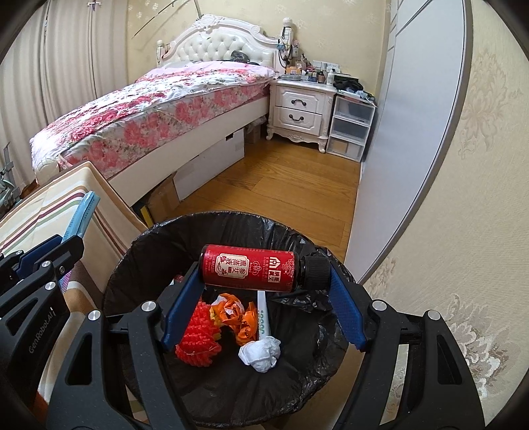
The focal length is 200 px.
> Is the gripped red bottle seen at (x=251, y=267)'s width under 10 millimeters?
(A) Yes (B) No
(B) No
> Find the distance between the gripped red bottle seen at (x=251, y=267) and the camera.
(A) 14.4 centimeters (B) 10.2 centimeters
(B) 10.2 centimeters
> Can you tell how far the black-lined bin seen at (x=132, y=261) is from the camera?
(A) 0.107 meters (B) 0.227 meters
(B) 0.227 meters
